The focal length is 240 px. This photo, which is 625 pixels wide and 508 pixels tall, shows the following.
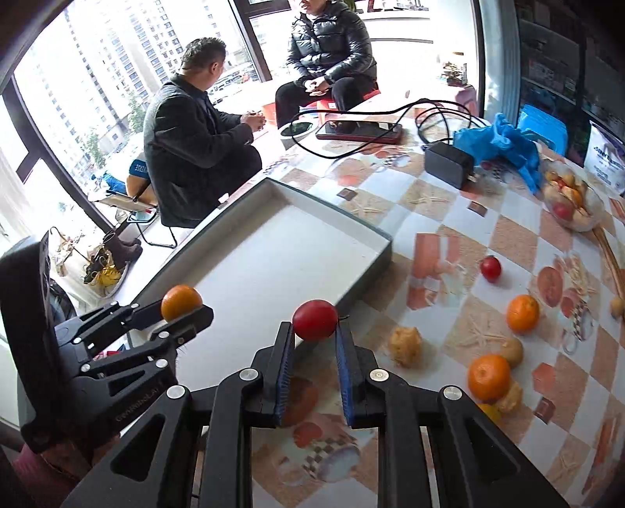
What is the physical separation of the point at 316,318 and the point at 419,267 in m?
0.15

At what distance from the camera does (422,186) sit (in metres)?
0.29

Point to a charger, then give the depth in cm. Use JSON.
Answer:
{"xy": [449, 163], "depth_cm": 25.7}

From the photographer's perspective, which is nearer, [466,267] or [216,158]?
[466,267]

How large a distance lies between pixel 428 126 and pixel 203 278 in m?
0.48

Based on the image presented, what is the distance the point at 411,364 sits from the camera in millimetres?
180

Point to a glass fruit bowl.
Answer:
(571, 203)

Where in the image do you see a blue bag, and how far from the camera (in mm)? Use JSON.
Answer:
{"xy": [504, 143], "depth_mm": 228}

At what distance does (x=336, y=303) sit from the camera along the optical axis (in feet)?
0.62

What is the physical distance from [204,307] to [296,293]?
101 mm

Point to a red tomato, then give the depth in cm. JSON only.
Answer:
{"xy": [314, 320], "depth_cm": 11.9}

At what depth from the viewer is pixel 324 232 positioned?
0.920 feet

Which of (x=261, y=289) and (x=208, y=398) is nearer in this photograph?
(x=208, y=398)

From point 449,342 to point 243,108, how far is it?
2.13 m

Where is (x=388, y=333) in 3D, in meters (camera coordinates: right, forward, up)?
(0.064, 0.201, -0.059)

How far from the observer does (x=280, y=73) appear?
1.49 metres

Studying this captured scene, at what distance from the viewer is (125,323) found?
144mm

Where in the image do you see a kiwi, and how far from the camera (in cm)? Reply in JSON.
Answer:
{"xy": [512, 350], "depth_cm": 13.9}

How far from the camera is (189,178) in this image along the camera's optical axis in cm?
78.8

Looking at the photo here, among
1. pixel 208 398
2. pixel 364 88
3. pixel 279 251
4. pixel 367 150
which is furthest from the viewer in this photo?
pixel 364 88

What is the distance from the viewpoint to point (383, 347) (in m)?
0.20

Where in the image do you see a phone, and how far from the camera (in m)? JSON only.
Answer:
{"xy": [359, 130], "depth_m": 0.392}

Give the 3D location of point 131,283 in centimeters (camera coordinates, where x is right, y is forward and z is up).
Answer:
(-118.7, 123.0, -10.6)
